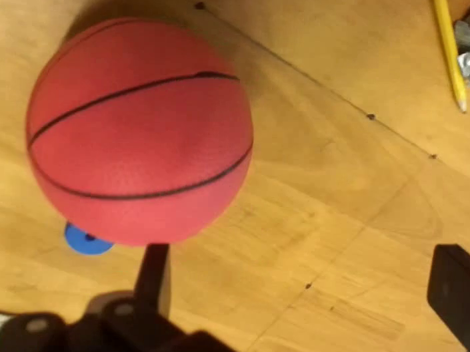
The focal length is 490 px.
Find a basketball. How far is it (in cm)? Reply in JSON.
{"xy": [141, 120], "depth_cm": 20.7}
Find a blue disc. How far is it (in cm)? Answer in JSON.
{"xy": [91, 249], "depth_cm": 37.2}
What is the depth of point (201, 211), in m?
0.230
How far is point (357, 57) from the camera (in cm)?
32.1
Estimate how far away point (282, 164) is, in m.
0.363
